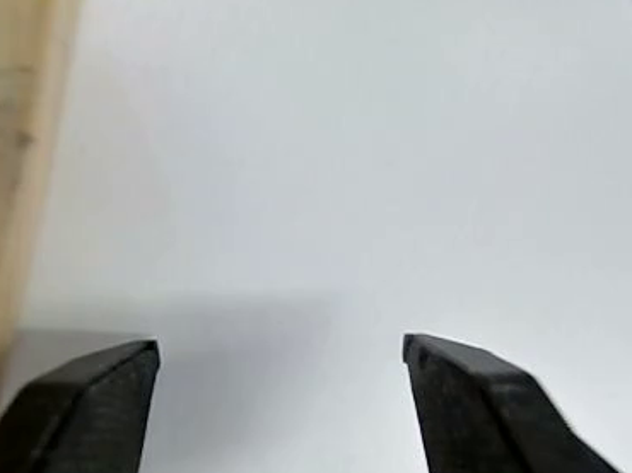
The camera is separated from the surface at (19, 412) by 63 mm.
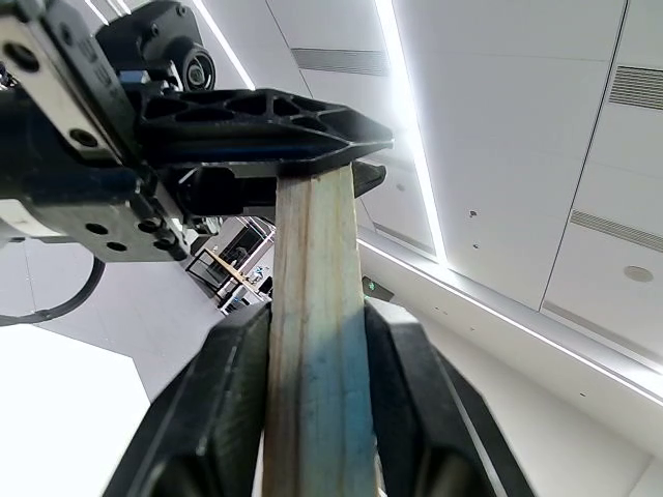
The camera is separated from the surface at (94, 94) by 99 mm.
